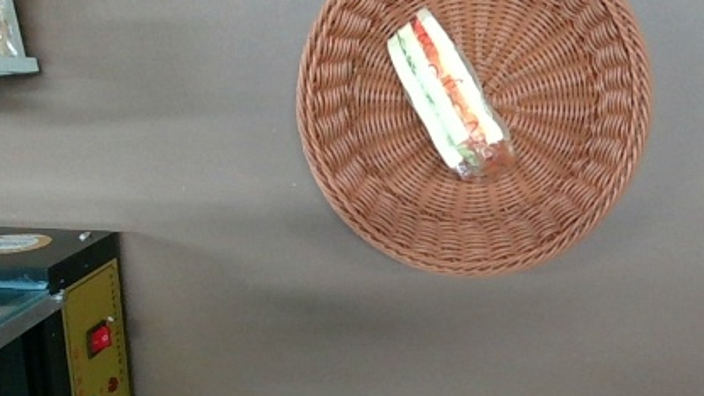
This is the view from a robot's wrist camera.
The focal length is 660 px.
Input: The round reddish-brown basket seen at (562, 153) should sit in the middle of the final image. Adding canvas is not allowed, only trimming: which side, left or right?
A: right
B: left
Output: B: left
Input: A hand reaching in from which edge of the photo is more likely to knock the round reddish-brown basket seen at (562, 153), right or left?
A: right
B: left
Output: A: right
